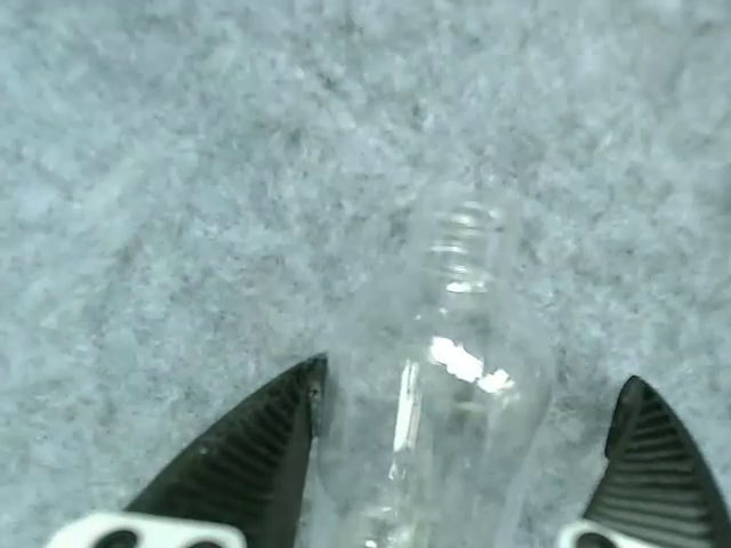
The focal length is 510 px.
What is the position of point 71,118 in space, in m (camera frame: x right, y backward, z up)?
(-0.062, -0.105, 0.032)

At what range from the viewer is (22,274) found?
0.372 ft

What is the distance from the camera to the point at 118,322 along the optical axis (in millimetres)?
117

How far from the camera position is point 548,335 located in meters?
0.12

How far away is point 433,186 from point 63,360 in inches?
3.67

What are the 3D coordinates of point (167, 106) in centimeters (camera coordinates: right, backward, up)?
(-4.3, -10.5, 3.4)

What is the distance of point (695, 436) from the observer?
0.420ft

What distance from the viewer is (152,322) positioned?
0.12m

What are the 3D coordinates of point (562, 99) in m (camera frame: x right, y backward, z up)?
(0.038, -0.107, 0.036)

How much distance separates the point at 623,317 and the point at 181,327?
10.2 cm

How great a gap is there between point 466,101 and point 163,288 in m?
0.08

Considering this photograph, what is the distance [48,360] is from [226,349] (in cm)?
4.1

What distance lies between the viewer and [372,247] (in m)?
0.11

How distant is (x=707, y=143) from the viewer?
0.361 feet

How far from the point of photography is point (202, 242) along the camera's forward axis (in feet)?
0.37

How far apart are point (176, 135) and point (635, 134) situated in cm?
9.6

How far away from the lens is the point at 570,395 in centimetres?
12.4
